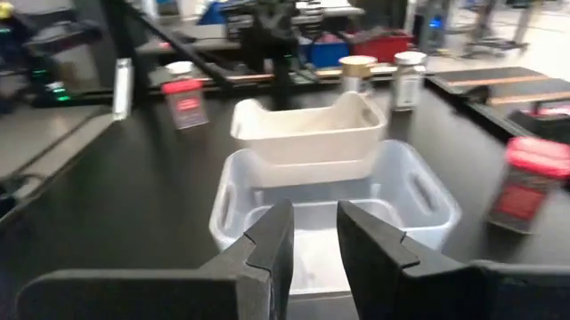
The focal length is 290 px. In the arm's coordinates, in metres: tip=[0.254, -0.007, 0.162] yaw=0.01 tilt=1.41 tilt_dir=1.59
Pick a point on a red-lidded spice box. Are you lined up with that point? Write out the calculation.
Red-lidded spice box: at (537, 156)
Spot straight below the gripper: below the image
Error right in the image ≈ 0.227 m
Error up in the image ≈ 0.159 m
Image right, in the arm's axes = (cos(yaw), sin(yaw)) = (cos(0.01), sin(0.01)) = (1.000, 0.010)
Image up, in the arm's axes = (-sin(yaw), cos(yaw)) = (-0.010, 1.000)
Move = error right × image right + error up × image up = 0.227 × (1.000, 0.010) + 0.159 × (-0.010, 1.000) = (0.225, 0.161) m
New position = tip + move = (0.254, -0.007) + (0.225, 0.161) = (0.479, 0.154) m
Distance to move = √(0.225² + 0.161²) = 0.277 m
Lined up (within 0.02 m)? 0.277 ≥ 0.02, so no
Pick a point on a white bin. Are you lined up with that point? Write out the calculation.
White bin: at (401, 194)
Spot straight below the gripper: below the image
Error right in the image ≈ 0.108 m
Error up in the image ≈ 0.175 m
Image right, in the arm's axes = (cos(yaw), sin(yaw)) = (cos(0.01), sin(0.01)) = (1.000, 0.010)
Image up, in the arm's axes = (-sin(yaw), cos(yaw)) = (-0.010, 1.000)
Move = error right × image right + error up × image up = 0.108 × (1.000, 0.010) + 0.175 × (-0.010, 1.000) = (0.106, 0.176) m
New position = tip + move = (0.254, -0.007) + (0.106, 0.176) = (0.360, 0.169) m
Distance to move = √(0.106² + 0.176²) = 0.205 m
Lined up (within 0.02 m)? 0.205 ≥ 0.02, so no
